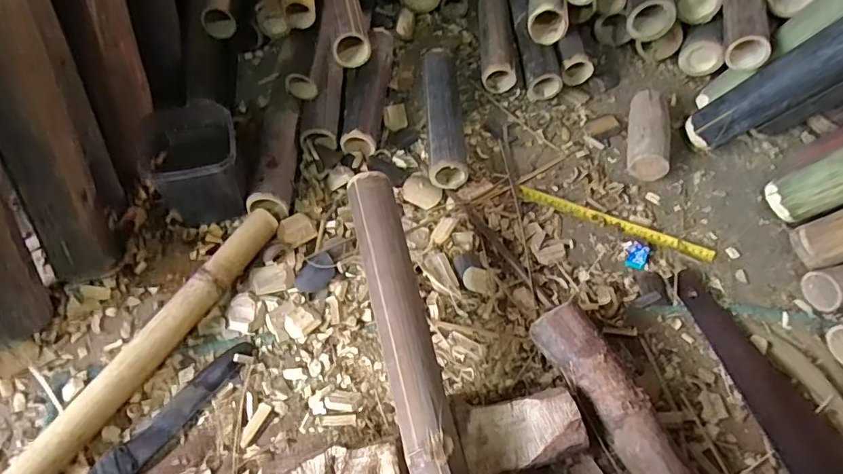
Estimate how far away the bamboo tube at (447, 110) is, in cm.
78.7
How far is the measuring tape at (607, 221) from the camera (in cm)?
73.0
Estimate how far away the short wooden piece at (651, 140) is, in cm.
79.0
